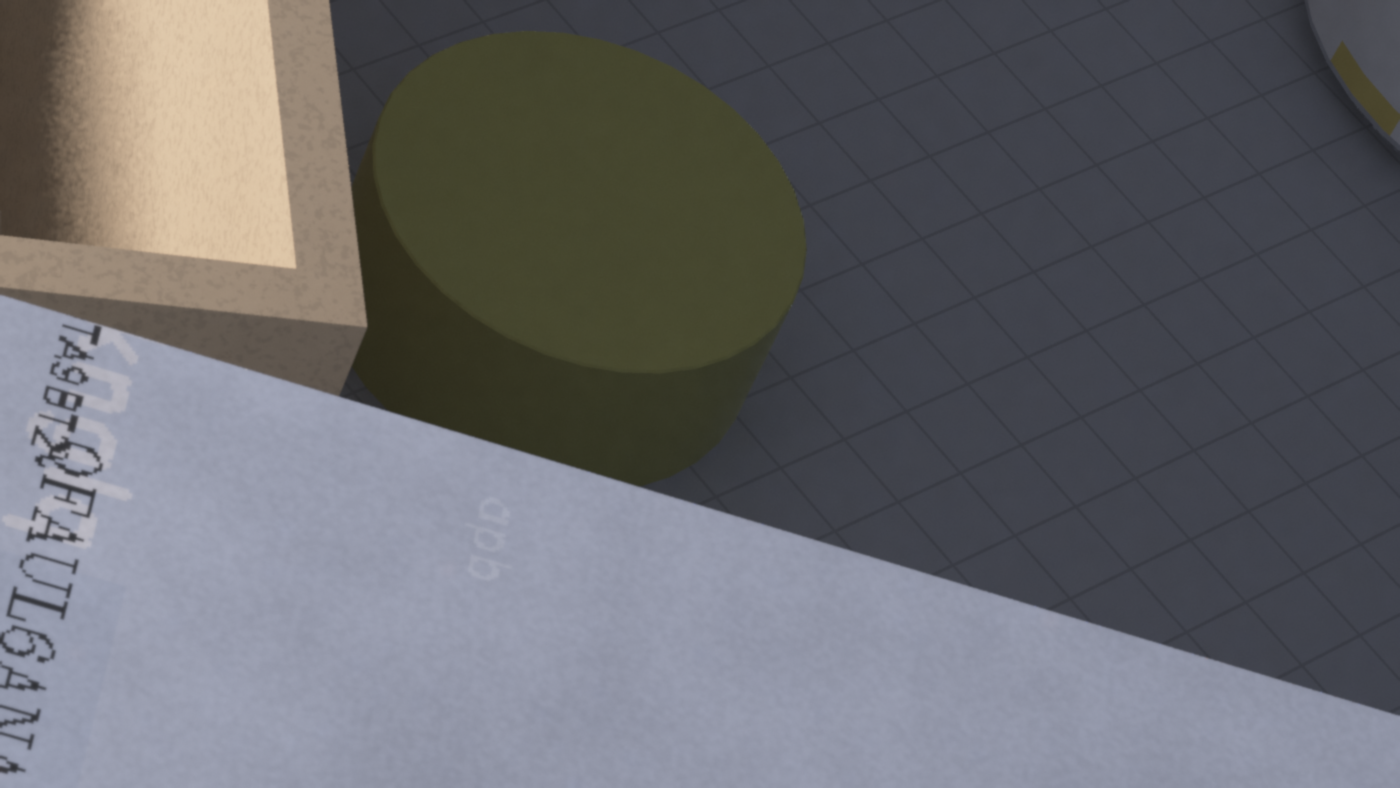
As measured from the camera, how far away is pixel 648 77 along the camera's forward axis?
0.73m

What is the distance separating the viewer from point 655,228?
0.71 metres

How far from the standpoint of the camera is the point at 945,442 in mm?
736

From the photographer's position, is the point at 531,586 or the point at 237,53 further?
the point at 237,53

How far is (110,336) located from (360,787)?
52mm

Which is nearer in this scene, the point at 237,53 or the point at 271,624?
the point at 271,624

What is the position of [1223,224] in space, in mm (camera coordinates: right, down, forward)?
(76, -25, 782)

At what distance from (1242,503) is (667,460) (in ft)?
0.28

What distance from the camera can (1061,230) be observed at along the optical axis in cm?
77.1

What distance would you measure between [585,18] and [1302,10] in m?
0.12

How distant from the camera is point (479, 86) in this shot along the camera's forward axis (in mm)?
716

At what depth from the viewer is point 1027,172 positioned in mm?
776

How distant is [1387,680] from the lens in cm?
73.3

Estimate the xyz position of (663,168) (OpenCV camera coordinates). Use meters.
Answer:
(-0.005, -0.030, 0.717)

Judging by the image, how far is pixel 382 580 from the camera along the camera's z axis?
48.1cm

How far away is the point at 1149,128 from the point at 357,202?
0.14 metres

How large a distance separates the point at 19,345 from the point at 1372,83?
35.4 centimetres

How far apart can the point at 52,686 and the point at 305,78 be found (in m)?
0.12

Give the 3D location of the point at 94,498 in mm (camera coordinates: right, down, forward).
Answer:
(-53, 9, 476)

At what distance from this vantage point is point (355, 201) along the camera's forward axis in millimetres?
708
